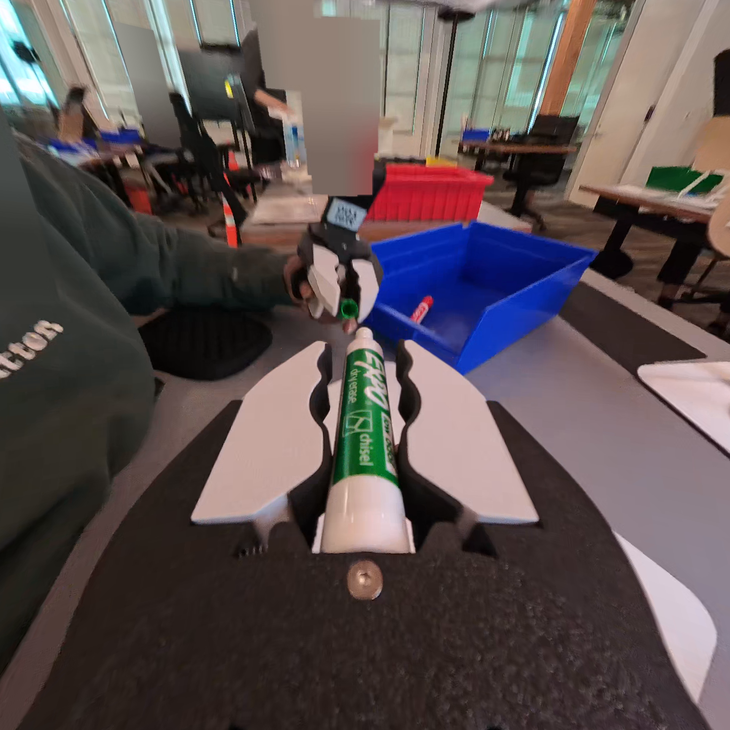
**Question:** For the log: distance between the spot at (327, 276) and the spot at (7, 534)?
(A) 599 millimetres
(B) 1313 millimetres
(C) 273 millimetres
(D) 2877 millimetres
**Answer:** (C) 273 millimetres

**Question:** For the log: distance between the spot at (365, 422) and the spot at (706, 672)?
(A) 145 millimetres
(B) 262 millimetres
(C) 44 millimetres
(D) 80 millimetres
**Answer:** (B) 262 millimetres

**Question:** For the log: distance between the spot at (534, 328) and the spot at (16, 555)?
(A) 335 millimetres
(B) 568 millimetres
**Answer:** (B) 568 millimetres

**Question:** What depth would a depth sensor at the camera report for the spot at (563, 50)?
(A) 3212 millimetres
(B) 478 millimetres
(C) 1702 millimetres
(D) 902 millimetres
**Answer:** (A) 3212 millimetres

